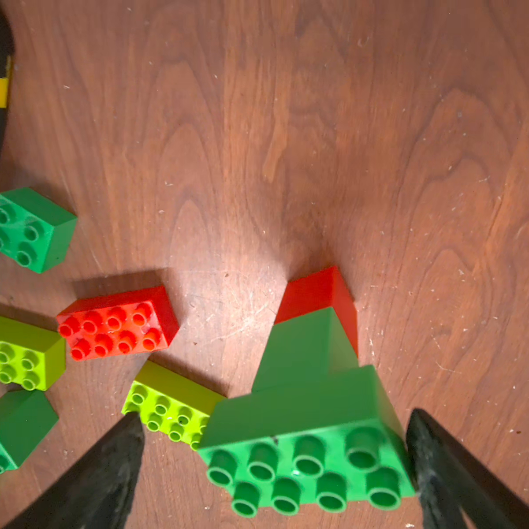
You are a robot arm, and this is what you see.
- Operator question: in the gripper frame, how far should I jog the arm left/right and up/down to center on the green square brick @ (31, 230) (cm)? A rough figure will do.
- Left 13 cm / up 3 cm.
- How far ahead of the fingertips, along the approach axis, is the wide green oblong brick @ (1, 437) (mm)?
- 59 mm.
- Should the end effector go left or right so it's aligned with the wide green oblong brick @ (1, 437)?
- Left.
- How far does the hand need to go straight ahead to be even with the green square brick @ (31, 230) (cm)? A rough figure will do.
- 8 cm.
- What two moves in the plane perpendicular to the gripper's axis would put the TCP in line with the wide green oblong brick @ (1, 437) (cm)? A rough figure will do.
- Left 18 cm / down 9 cm.
